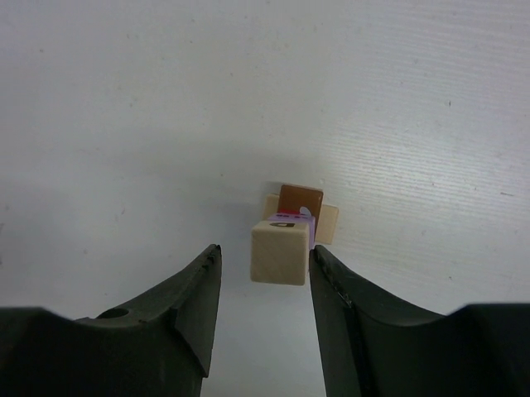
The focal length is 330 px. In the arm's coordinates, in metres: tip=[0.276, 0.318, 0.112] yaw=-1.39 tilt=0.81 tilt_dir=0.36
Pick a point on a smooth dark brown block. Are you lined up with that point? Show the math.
Smooth dark brown block: at (300, 201)
Spot straight below the gripper: (271, 244)
Error right in the picture ≈ 0.009 m
Error up in the picture ≈ 0.019 m
Picture right, in the arm's axes = (cos(yaw), sin(yaw)) = (cos(-1.39), sin(-1.39)) = (0.180, -0.984)
Picture up, in the arm's axes = (-sin(yaw), cos(yaw)) = (0.984, 0.180)
Move = error right × picture right + error up × picture up = 0.009 × (0.180, -0.984) + 0.019 × (0.984, 0.180) = (0.020, -0.005) m
Target = tip + move = (0.276, 0.318) + (0.020, -0.005) = (0.296, 0.313) m
Length of the move = √(0.020² + (-0.005)²) = 0.021 m
Lined up (within 0.02 m)? 0.021 ≥ 0.02, so no
